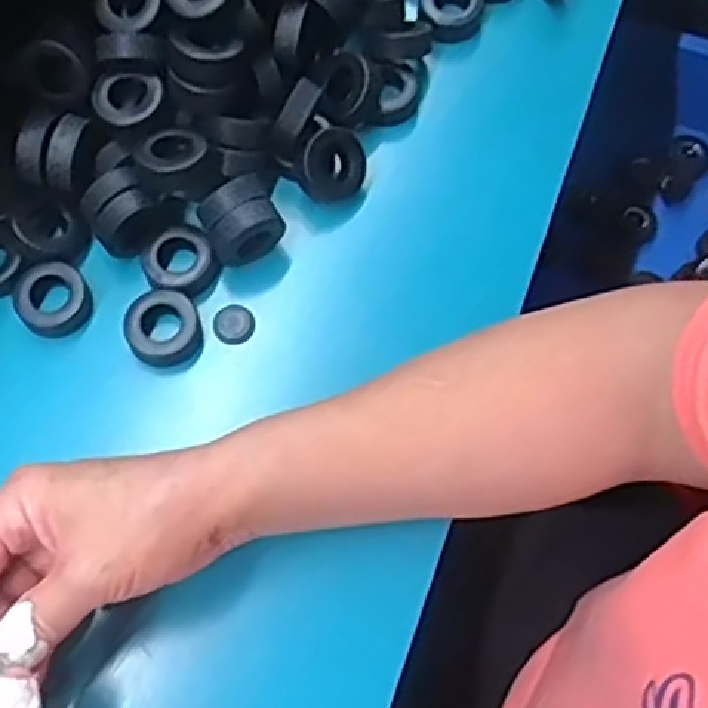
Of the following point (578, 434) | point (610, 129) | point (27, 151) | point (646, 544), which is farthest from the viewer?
point (610, 129)

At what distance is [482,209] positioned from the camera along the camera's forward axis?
717 millimetres

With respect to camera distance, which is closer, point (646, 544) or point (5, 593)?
point (5, 593)

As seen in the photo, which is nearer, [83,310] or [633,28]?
[83,310]

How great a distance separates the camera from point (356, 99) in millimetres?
505

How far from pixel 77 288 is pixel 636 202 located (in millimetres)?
563

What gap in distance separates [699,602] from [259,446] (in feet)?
0.569

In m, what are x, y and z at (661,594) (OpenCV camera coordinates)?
(0.111, 0.088, 0.334)

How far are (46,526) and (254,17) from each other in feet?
0.926

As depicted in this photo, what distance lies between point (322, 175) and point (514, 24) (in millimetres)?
190

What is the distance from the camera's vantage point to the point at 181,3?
45.3 cm

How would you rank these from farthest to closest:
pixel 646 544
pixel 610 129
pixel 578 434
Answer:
pixel 610 129 > pixel 646 544 > pixel 578 434

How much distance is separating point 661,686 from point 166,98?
353 millimetres

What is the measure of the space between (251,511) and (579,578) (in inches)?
10.27

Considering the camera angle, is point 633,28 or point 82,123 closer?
point 82,123

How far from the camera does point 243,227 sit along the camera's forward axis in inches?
17.44

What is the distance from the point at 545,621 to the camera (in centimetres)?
55.4

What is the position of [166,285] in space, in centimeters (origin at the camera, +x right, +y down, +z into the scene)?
(-9.8, -3.6, 45.8)

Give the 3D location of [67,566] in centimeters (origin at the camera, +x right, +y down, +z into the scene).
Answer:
(-11.1, 8.2, 33.7)

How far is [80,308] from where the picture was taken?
45.1 centimetres

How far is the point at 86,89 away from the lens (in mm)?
455

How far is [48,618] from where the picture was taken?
0.343 metres

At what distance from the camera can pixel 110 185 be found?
1.506 ft
